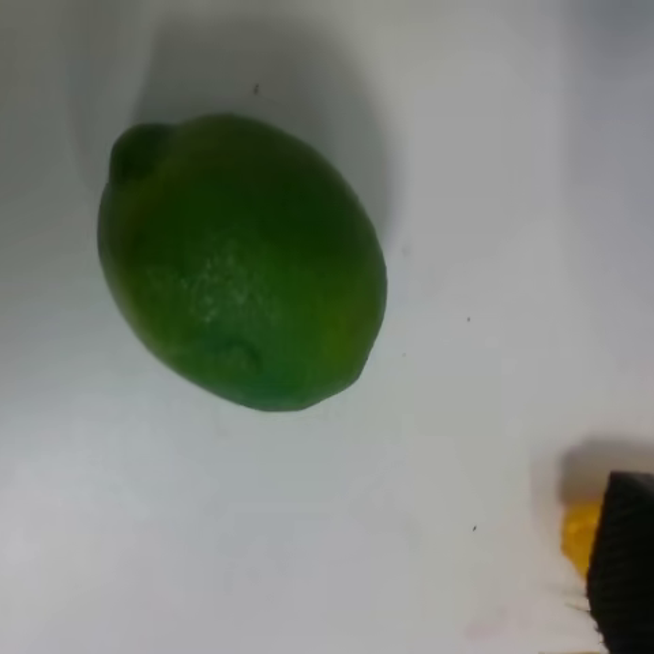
Question: What's the z-distance of the green lime from the camera?
[a] 54mm
[b] 161mm
[c] 93mm
[d] 31mm
Answer: b

Question: Can you estimate how wide the green lime actually is?
[a] 66mm
[b] 173mm
[c] 107mm
Answer: a

